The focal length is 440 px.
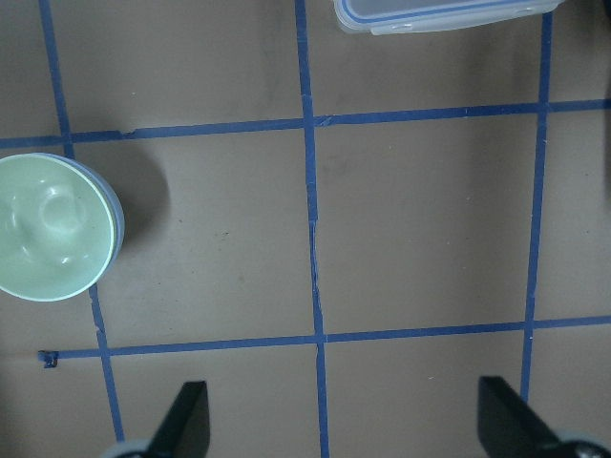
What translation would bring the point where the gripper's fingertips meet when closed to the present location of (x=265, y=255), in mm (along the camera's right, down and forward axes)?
(-57, -29, 321)

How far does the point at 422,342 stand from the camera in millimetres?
507

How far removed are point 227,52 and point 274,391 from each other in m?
0.375

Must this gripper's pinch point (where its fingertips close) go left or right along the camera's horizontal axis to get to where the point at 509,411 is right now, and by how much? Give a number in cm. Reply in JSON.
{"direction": "right", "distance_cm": 4.4}

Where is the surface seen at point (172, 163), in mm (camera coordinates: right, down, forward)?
(-140, -68, 459)

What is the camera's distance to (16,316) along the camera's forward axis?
1.632ft

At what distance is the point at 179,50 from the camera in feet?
1.423

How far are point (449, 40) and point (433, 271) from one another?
0.237 meters

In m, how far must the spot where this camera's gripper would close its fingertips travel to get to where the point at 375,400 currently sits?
0.397

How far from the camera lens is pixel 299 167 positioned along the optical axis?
1.510ft

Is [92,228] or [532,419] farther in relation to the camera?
[92,228]

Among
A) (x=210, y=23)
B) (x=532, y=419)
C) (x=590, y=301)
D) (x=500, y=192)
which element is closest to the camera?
(x=532, y=419)

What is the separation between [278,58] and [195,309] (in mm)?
281

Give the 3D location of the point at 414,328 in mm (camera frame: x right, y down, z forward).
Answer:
(121, 113, 503)

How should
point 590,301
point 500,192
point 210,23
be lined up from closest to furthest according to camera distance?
point 210,23 < point 500,192 < point 590,301

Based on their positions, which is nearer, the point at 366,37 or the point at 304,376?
the point at 366,37

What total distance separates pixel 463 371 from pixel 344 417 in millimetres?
150

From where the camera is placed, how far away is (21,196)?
43.7cm

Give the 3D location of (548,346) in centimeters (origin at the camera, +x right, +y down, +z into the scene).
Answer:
(27.7, 13.6, 51.0)

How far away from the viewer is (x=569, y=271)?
1.604 feet

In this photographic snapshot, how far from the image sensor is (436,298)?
0.495 meters

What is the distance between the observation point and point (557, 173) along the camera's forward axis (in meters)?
0.463

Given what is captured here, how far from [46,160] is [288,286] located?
268 millimetres

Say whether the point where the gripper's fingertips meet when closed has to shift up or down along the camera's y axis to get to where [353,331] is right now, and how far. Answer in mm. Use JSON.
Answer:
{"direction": "down", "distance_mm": 59}

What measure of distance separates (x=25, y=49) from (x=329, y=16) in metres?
0.300

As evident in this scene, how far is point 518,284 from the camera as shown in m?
0.492

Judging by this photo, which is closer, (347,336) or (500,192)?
(500,192)
